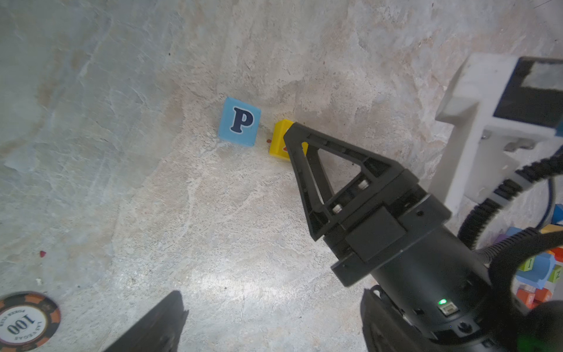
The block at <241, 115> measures 3cm across.
